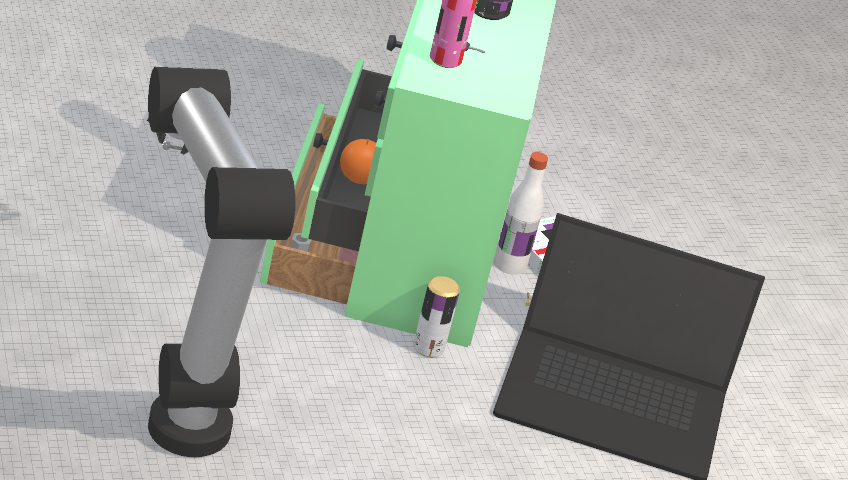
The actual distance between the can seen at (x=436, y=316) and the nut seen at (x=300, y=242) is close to 0.32 m.
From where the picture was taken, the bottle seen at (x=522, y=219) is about 3.72 m away.
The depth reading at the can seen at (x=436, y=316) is 3.50 m.
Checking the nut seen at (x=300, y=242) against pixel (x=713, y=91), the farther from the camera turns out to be pixel (x=713, y=91).
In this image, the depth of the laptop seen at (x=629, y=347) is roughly 3.62 m.
